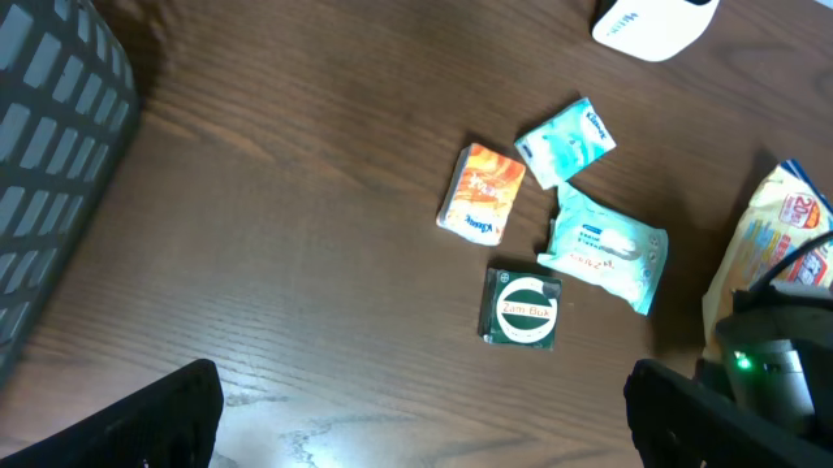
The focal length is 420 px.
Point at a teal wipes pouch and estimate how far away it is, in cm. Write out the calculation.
Location: (608, 248)
Endpoints: (552, 224), (659, 275)
Apparent size = sqrt((659 - 552)^2 + (275 - 224)^2) = 119 px
Actual size: about 11.0 cm
Distance = focal length * actual size / apparent size = 420 * 11.0 / 119 = 38.8 cm
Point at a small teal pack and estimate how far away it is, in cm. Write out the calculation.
Location: (560, 148)
Endpoints: (530, 167), (601, 121)
Apparent size = sqrt((601 - 530)^2 + (167 - 121)^2) = 85 px
Actual size: about 7.6 cm
Distance = focal length * actual size / apparent size = 420 * 7.6 / 85 = 37.6 cm
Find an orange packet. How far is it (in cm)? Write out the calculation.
Location: (473, 216)
Endpoints: (465, 236), (497, 152)
Apparent size = sqrt((497 - 465)^2 + (236 - 152)^2) = 90 px
Actual size: about 7.5 cm
Distance = focal length * actual size / apparent size = 420 * 7.5 / 90 = 35.0 cm
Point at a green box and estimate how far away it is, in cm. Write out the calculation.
Location: (522, 294)
Endpoints: (481, 304), (557, 314)
Apparent size = sqrt((557 - 481)^2 + (314 - 304)^2) = 77 px
Actual size: about 6.6 cm
Distance = focal length * actual size / apparent size = 420 * 6.6 / 77 = 36.0 cm
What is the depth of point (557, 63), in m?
0.40
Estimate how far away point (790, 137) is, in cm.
46.3
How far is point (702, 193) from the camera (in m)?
0.43
